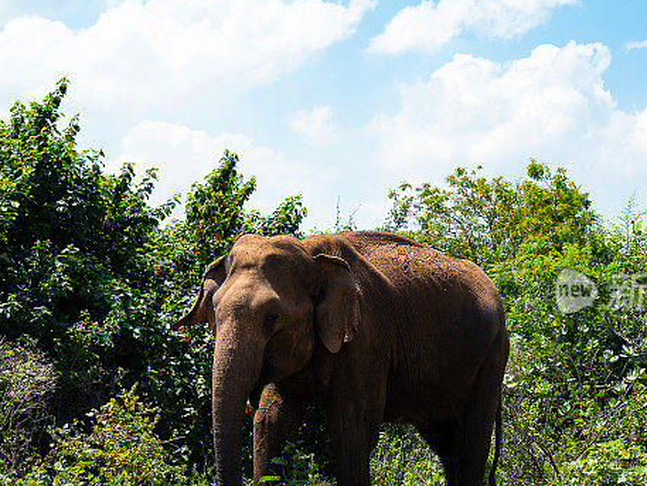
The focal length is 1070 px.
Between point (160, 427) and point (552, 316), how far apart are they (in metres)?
5.30

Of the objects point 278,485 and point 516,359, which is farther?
point 516,359

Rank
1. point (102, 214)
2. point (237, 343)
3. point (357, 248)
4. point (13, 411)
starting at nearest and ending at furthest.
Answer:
point (237, 343) < point (357, 248) < point (13, 411) < point (102, 214)

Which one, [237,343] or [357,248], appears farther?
[357,248]

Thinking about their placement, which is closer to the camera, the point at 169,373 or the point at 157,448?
the point at 157,448

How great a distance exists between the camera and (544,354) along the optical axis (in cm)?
1362

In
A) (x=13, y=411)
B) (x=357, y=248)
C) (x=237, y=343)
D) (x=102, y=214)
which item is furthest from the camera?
(x=102, y=214)

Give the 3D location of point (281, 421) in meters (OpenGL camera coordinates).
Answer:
(-0.35, -1.47, -8.79)

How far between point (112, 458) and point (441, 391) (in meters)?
3.17

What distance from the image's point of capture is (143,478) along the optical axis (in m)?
9.99

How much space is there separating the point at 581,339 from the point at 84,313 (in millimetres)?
6451

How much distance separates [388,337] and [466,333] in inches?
46.5

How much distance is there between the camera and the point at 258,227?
1518 centimetres

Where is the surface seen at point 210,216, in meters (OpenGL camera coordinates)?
(-1.75, 0.41, -16.58)

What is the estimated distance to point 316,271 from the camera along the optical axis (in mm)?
8561

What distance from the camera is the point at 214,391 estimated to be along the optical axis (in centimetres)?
760

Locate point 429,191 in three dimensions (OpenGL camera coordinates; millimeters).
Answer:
(3361, 1606, -34082)

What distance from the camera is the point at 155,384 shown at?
13.3 m

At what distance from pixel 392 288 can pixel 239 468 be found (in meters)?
2.55

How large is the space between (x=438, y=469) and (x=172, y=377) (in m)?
3.82

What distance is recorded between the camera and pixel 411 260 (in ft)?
32.9

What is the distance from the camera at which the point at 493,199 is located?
112ft

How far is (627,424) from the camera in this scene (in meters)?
12.2
